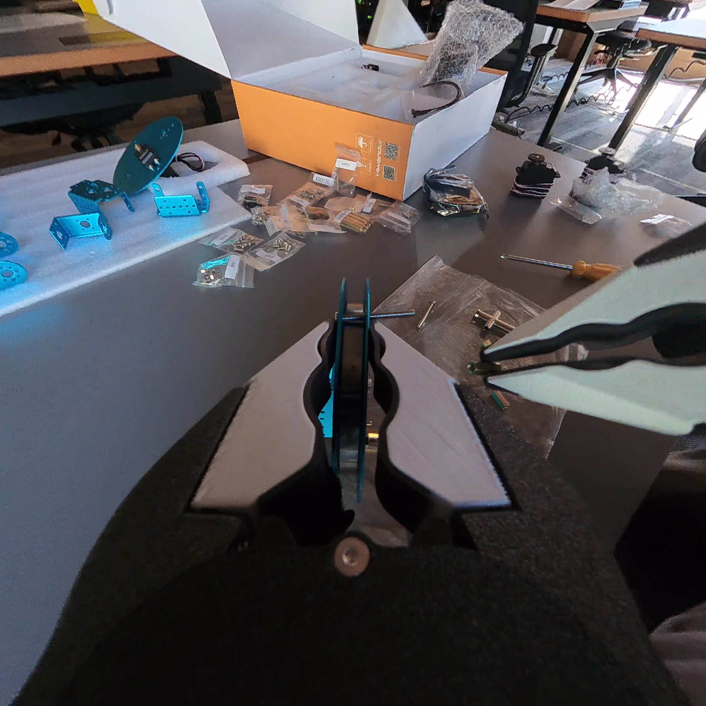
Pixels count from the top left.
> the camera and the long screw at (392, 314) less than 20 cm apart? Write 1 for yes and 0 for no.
0
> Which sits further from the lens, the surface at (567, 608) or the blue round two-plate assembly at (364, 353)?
The blue round two-plate assembly at (364, 353)
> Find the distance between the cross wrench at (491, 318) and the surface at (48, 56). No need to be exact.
121 cm
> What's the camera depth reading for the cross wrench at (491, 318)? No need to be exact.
29 cm
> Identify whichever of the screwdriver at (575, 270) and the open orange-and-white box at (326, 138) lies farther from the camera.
The open orange-and-white box
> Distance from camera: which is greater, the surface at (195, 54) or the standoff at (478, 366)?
The surface at (195, 54)
